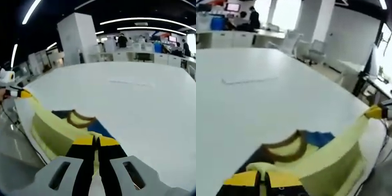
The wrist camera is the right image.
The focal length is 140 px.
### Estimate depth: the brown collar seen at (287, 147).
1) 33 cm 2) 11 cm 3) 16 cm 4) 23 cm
1

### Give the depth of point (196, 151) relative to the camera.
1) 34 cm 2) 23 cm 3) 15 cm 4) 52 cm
2

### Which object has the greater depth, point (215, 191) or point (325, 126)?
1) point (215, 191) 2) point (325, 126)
2

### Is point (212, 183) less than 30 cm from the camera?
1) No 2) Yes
2

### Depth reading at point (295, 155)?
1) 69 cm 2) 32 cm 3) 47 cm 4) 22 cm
2

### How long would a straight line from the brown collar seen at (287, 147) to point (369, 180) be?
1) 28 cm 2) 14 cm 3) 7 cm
1

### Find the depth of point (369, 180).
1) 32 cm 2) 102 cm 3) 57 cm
1

